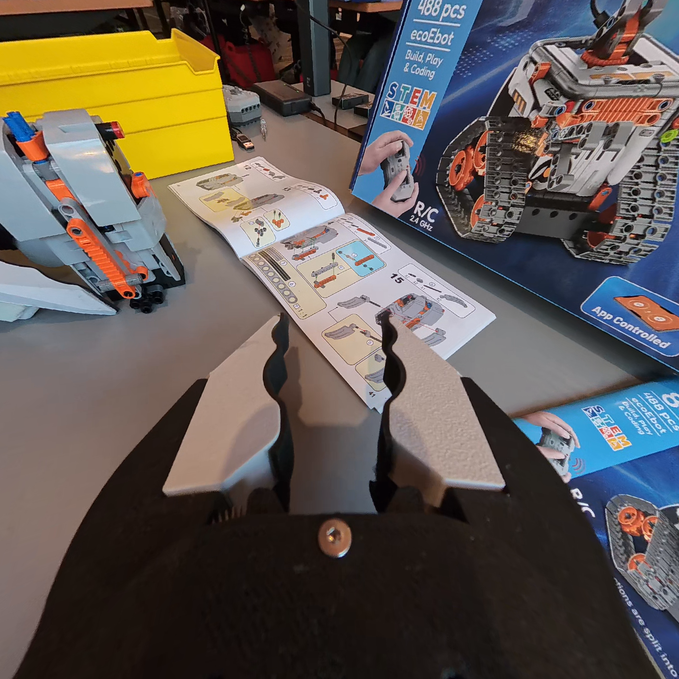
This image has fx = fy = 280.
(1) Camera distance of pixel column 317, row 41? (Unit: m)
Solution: about 0.496 meters
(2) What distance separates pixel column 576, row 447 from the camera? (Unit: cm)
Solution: about 15.7 centimeters
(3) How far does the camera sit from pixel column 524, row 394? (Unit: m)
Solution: about 0.182 meters
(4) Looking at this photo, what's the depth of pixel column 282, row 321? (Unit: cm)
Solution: about 12.7 centimeters
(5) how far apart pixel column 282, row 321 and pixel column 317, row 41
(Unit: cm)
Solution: about 63.0 centimeters
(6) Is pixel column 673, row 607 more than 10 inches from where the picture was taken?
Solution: no
